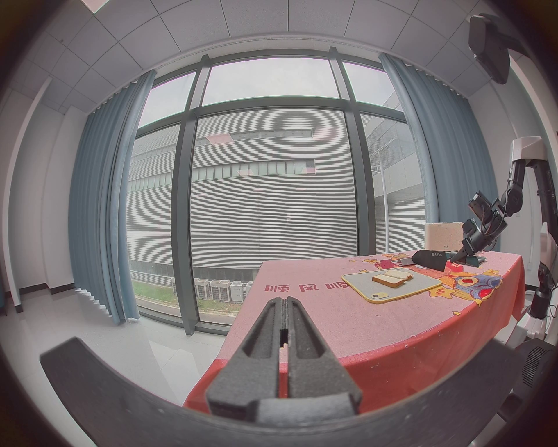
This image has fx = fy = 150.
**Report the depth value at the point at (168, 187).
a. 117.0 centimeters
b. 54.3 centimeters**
a. 117.0 centimeters

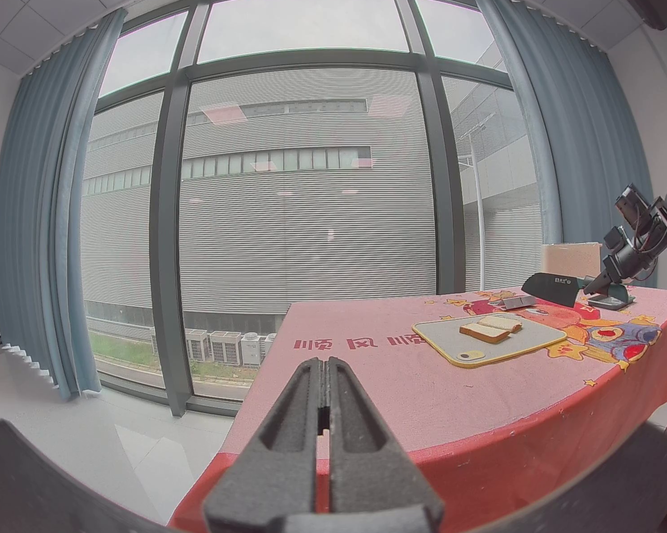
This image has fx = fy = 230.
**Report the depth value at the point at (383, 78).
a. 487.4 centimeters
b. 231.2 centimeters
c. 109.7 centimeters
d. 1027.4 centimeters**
c. 109.7 centimeters

